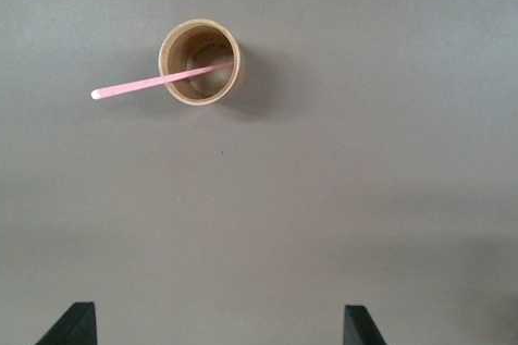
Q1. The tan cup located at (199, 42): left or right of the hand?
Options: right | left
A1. left

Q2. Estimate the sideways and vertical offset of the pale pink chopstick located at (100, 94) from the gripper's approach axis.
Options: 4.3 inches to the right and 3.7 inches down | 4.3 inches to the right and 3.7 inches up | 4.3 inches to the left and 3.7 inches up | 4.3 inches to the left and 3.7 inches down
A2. 4.3 inches to the left and 3.7 inches up

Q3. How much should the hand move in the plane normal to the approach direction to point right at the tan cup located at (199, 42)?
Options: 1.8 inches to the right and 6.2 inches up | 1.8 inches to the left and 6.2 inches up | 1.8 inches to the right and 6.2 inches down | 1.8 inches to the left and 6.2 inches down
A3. 1.8 inches to the left and 6.2 inches up

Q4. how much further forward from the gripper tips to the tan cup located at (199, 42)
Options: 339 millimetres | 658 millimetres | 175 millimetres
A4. 339 millimetres

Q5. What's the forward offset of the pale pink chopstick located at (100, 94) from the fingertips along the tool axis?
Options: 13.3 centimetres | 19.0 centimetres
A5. 19.0 centimetres

